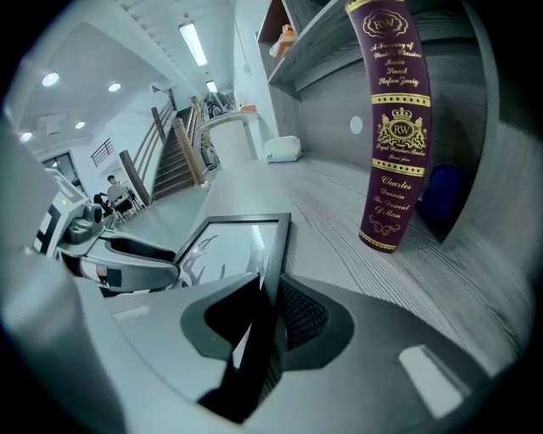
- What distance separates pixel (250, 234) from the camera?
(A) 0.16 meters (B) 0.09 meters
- (A) 0.16 meters
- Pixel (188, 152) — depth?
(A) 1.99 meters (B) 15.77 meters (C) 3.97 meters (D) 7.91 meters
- (A) 1.99 meters
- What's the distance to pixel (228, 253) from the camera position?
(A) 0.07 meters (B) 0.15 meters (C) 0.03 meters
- (B) 0.15 meters
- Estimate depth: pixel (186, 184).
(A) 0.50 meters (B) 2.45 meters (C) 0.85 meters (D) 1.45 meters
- (B) 2.45 meters
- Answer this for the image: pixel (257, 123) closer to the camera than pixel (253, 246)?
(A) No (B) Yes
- (A) No
